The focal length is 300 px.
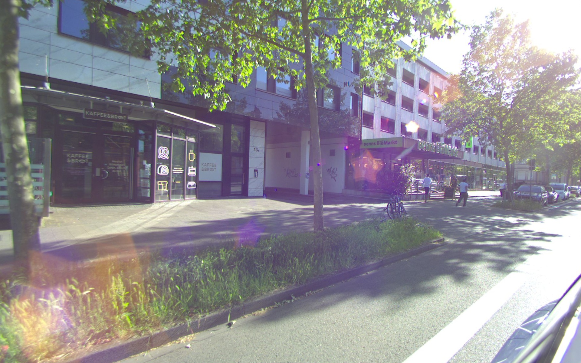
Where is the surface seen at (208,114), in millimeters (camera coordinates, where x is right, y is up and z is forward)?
(-4019, 3136, 15340)

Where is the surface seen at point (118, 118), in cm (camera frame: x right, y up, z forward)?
(-572, 196, 1024)

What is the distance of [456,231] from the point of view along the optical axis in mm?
8883

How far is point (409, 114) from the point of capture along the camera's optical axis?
32212 mm

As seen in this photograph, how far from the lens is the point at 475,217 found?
40.0 ft

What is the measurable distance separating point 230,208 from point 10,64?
8658 millimetres

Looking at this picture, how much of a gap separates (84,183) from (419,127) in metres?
35.4

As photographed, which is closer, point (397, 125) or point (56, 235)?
point (56, 235)

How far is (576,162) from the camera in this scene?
38.1 meters

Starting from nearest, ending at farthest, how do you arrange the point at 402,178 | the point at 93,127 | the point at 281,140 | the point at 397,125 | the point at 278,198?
the point at 93,127
the point at 278,198
the point at 402,178
the point at 281,140
the point at 397,125

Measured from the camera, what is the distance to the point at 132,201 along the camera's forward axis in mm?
11334

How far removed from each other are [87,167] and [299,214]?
7704 millimetres

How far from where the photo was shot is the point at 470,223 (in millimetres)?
10466

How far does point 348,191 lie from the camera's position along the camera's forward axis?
73.7 feet

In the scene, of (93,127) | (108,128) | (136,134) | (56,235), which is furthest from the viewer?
(108,128)

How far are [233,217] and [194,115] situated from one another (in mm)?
7174

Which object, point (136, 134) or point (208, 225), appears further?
point (136, 134)

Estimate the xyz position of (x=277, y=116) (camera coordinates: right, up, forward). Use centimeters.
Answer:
(-52, 330, 1666)

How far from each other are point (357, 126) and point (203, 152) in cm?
1165

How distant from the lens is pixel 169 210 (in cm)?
1034

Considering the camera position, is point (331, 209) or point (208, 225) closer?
point (208, 225)

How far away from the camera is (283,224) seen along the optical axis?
8720 millimetres

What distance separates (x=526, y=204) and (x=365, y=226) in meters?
14.9
